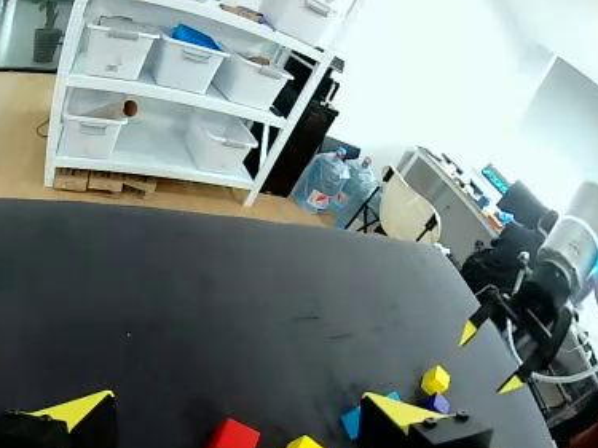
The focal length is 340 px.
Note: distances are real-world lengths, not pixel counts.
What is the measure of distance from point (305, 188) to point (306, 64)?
85.7 cm

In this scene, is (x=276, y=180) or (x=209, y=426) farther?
(x=276, y=180)

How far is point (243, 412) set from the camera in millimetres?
272

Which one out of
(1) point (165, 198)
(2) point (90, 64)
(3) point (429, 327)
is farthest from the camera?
(1) point (165, 198)

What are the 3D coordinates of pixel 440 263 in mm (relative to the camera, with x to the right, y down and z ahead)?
(392, 95, 860)

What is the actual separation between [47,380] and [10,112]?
2.388 m

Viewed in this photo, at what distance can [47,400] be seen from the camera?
17.8 cm

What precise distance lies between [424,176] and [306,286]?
3.331 meters

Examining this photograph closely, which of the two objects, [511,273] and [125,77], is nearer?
[125,77]

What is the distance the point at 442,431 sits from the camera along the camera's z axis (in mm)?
65

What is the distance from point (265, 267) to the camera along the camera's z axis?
0.449 m

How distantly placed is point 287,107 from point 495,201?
7.437 ft

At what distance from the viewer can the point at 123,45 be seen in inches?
42.50

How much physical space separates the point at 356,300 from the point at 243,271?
190 mm

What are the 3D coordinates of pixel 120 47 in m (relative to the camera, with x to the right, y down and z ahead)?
(-0.663, -0.748, 1.079)

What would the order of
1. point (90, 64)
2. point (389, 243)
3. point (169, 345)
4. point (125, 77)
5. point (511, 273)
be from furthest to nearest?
point (511, 273) > point (125, 77) > point (90, 64) > point (389, 243) > point (169, 345)

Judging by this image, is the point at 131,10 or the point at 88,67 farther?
the point at 131,10

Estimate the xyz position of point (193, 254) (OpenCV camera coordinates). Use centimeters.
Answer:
(-12.8, 3.6, 39.5)

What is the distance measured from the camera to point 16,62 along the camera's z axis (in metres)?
2.044

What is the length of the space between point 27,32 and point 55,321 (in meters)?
3.350

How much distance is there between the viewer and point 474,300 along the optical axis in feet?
2.694

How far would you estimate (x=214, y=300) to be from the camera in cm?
35.9

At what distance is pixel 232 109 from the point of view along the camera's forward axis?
1.517m
